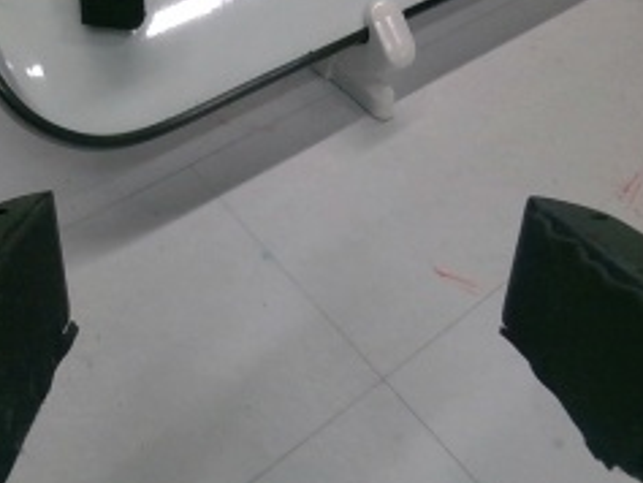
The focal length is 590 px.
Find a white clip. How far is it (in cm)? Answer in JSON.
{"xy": [359, 69], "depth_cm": 20.3}
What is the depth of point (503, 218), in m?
0.19
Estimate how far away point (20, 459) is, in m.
0.14
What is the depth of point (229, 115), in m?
0.21
